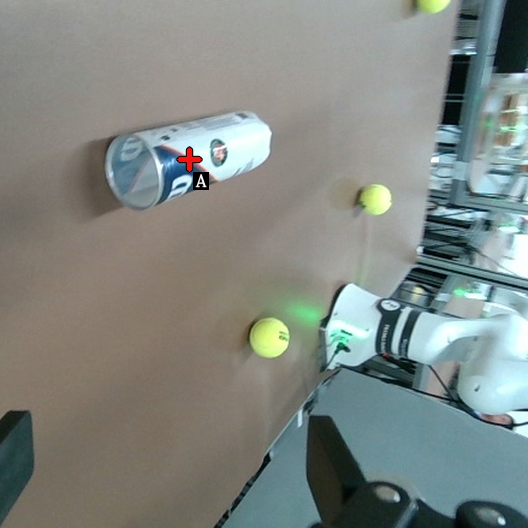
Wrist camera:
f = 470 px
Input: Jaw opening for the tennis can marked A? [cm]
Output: To fit around the tennis can marked A, the fingers should spread 7.2cm.
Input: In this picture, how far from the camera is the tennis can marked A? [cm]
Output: The camera's distance to the tennis can marked A comes out to 47.0cm.
